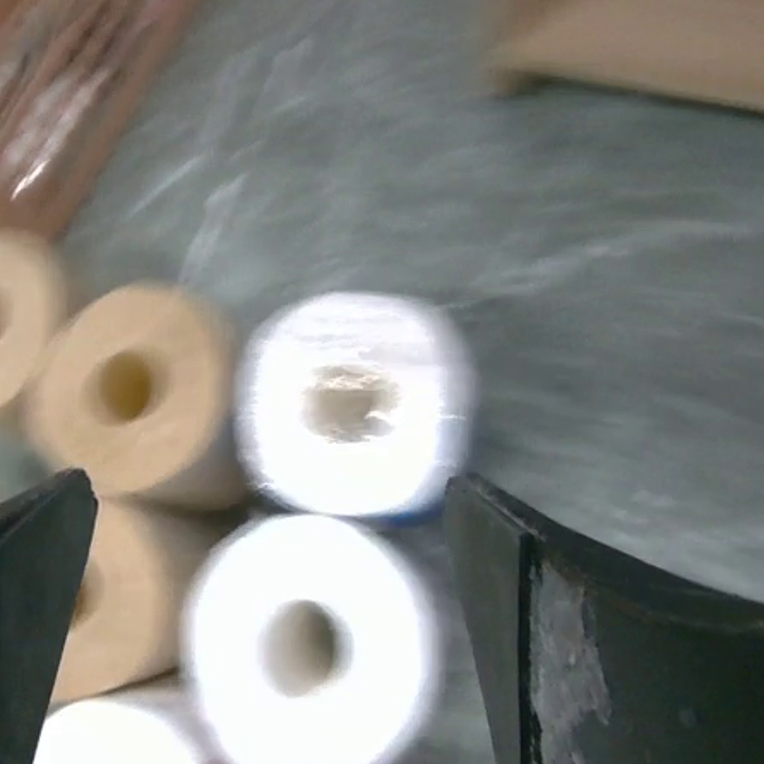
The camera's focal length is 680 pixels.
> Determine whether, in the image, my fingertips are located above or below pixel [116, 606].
The fingertips appear above pixel [116, 606] in the image.
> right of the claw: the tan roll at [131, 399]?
no
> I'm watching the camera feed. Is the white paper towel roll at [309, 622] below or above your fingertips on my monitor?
The white paper towel roll at [309, 622] appears below the fingertips in the photo.
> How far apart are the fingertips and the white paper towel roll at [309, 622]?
Around 0.173 m, I'd say.
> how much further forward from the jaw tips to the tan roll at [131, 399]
Around 0.158 m to go.
